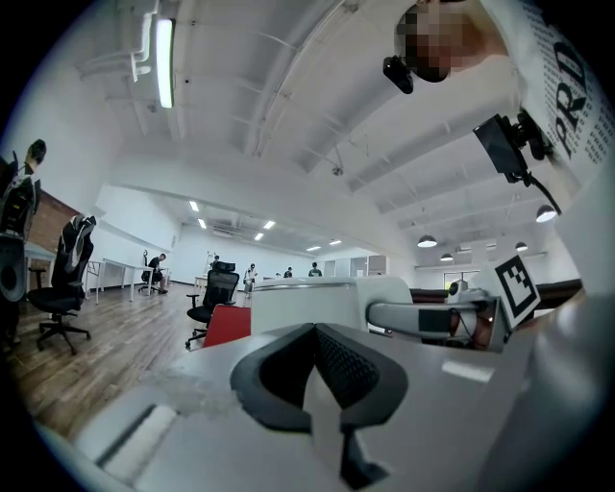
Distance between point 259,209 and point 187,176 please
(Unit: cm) Best guess: 140 centimeters.
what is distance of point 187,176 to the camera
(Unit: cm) I'd say 185 centimeters.
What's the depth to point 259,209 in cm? About 246 centimeters.
